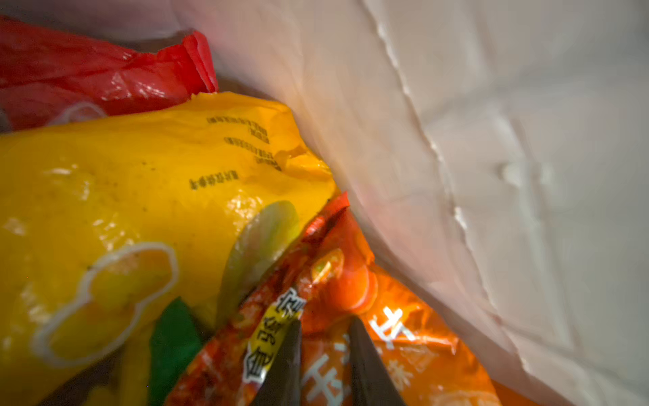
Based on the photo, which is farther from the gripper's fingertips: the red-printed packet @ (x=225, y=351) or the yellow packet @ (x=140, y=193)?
the yellow packet
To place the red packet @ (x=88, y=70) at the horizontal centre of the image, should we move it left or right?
right
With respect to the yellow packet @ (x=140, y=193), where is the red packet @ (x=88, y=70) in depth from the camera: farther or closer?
farther
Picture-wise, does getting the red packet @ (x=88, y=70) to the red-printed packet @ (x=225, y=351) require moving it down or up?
down
